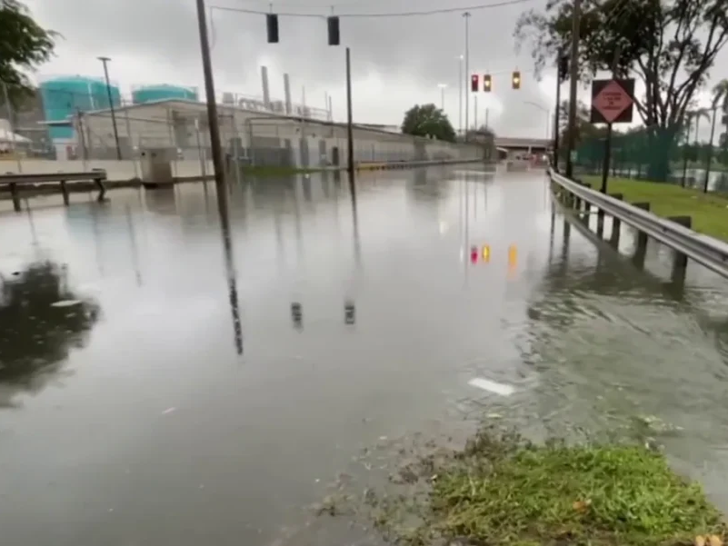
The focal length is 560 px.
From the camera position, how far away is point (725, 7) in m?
28.5

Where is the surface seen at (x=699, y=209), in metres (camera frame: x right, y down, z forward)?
(7.65, -1.45, 12.50)

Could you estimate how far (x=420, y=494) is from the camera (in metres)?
2.43

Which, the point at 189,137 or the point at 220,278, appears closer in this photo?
the point at 220,278

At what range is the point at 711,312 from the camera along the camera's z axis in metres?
4.96

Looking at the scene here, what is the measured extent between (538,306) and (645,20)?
108ft

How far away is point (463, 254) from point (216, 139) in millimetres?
19341

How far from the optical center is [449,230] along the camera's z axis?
10485 millimetres

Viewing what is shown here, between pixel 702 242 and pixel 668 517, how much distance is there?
400 centimetres

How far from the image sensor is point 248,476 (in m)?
2.64

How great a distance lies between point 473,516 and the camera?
2.23 m

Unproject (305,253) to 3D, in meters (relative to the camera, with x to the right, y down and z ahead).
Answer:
(-0.83, -0.27, 8.11)

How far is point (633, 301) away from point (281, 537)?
4.42m

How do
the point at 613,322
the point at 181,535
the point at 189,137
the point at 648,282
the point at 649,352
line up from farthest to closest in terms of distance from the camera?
1. the point at 189,137
2. the point at 648,282
3. the point at 613,322
4. the point at 649,352
5. the point at 181,535

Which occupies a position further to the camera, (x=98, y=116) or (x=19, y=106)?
(x=98, y=116)

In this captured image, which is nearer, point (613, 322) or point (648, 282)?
point (613, 322)

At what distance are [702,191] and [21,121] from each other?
2389cm

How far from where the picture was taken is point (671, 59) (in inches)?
1288

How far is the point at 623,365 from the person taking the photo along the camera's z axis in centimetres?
378

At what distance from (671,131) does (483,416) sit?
23228 millimetres

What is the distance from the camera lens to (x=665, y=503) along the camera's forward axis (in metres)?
2.21

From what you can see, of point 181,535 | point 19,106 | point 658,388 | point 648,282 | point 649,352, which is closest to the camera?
point 181,535

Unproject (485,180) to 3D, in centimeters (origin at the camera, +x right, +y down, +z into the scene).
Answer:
(647, -492, 2953)
